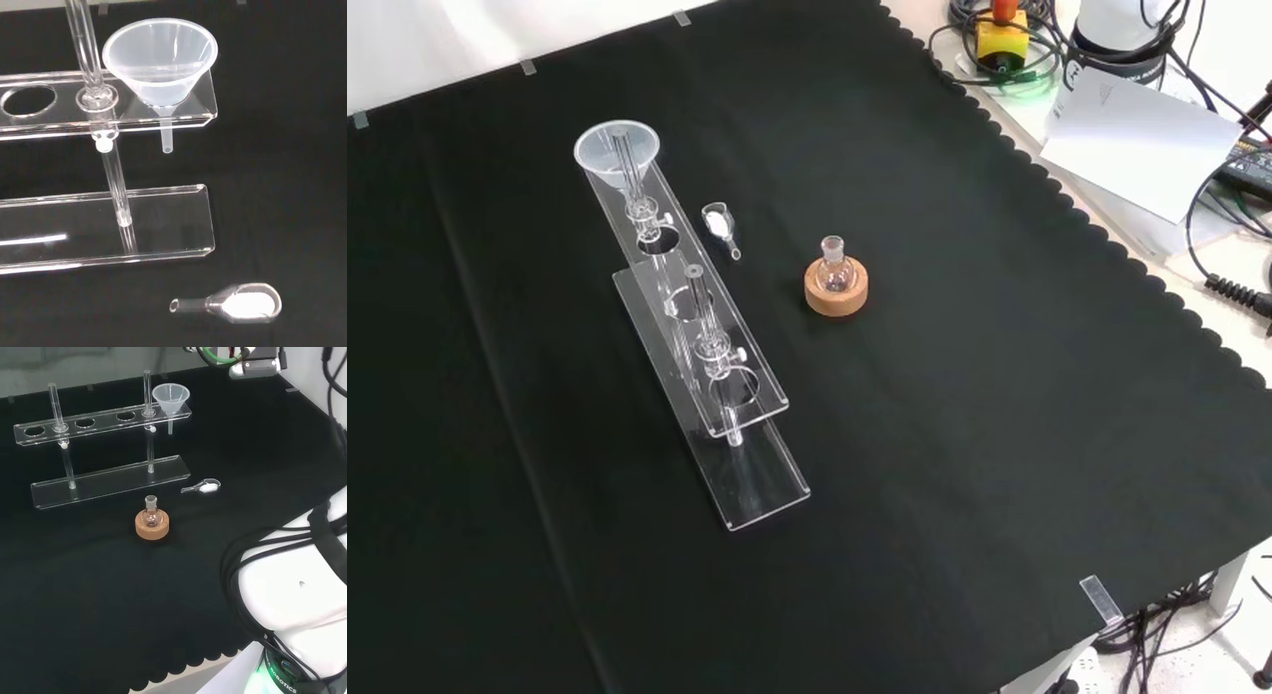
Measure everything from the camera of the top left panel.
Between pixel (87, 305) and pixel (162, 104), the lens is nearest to pixel (162, 104).
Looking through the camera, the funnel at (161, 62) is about 37.7 cm away.
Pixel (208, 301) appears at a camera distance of 43.8 cm.
